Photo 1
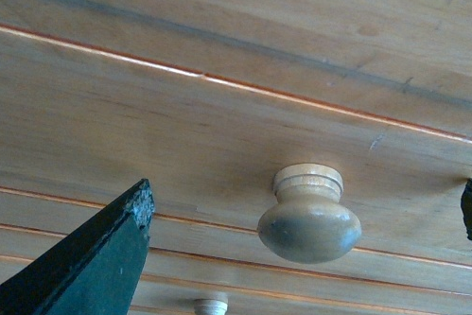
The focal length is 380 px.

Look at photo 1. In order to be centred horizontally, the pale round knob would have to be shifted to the left.
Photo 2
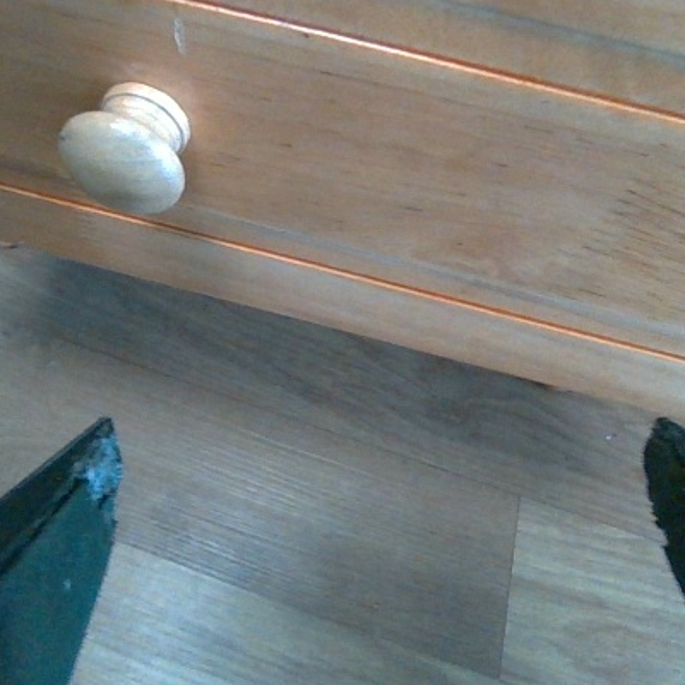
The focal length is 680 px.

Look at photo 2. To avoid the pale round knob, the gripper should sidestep right.
